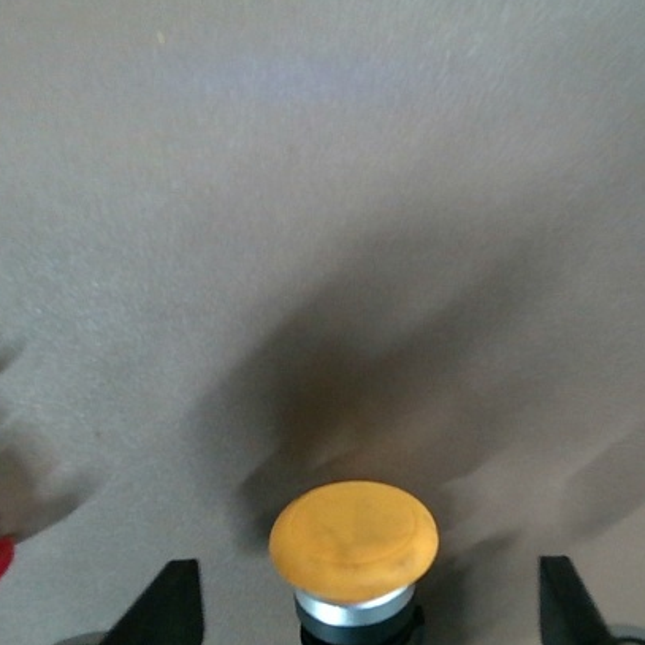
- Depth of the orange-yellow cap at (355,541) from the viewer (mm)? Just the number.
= 140
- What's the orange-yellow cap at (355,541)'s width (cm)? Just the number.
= 3.8
